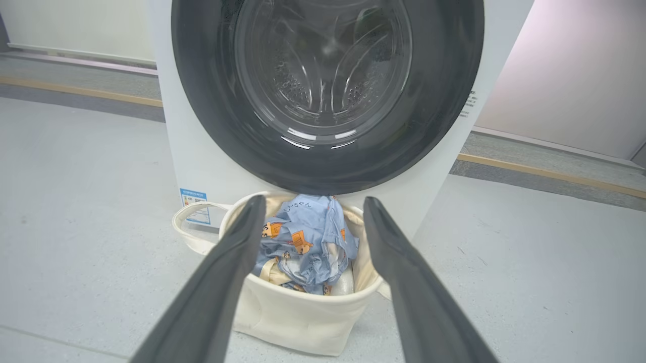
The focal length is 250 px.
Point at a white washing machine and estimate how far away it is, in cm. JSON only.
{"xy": [319, 88], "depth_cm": 48.5}
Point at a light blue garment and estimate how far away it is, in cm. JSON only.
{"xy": [308, 238], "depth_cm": 44.6}
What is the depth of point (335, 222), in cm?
49.2
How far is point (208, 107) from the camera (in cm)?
45.6
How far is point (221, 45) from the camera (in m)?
0.43
